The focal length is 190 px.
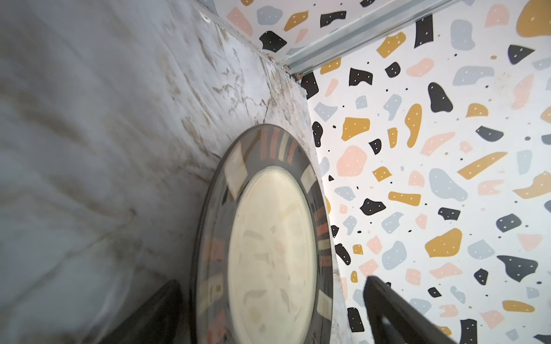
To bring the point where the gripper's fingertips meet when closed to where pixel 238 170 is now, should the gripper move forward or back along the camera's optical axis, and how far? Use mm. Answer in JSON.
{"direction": "forward", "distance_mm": 32}

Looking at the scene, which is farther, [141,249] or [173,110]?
[173,110]

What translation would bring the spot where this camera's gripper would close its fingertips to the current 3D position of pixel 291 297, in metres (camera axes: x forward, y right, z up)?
(0.095, 0.020, -0.056)

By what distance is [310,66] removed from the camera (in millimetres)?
379

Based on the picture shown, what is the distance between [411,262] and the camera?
1.219 feet

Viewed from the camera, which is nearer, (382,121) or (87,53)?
(87,53)

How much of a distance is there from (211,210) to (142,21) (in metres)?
0.11

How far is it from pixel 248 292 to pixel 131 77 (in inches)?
5.59

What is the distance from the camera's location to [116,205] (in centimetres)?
8.5

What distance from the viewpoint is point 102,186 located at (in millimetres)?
82

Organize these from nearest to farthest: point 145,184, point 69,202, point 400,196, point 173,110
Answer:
1. point 69,202
2. point 145,184
3. point 173,110
4. point 400,196

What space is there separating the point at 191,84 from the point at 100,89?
0.181 ft

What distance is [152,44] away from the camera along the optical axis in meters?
0.11

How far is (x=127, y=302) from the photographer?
0.08 metres

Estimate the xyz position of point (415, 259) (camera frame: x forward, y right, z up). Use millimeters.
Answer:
(368, 274, -140)

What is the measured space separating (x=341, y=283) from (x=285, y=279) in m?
0.32

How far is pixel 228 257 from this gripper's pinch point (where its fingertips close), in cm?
3.8

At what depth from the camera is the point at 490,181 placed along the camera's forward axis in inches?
11.94

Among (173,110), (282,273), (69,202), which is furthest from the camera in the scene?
(282,273)

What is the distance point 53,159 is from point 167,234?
0.05 meters

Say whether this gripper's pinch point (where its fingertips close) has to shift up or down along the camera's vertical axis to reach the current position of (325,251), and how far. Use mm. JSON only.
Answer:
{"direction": "down", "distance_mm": 38}

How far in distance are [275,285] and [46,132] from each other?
0.17m

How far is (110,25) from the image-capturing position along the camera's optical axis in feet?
0.31

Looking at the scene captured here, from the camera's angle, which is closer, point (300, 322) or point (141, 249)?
point (141, 249)

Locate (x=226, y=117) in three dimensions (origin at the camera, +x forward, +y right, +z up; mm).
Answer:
(158, -38, 49)

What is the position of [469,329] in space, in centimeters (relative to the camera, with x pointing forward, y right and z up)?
(34.7, 35.7, -24.9)

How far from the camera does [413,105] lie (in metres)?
0.33
